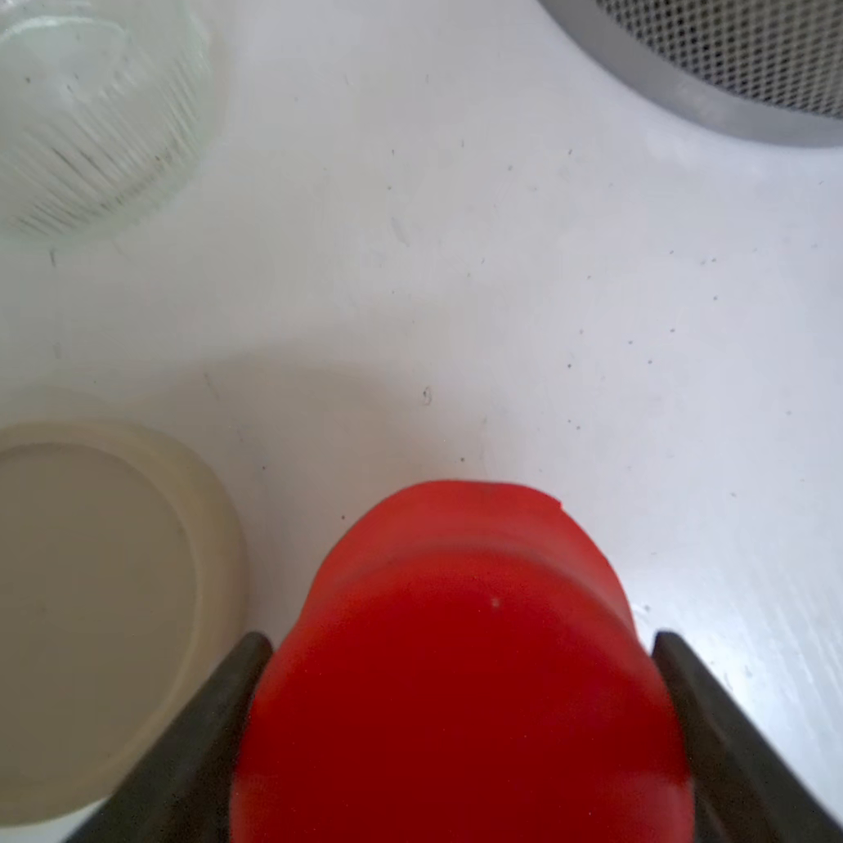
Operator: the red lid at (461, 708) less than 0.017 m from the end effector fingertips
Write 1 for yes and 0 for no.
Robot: 0
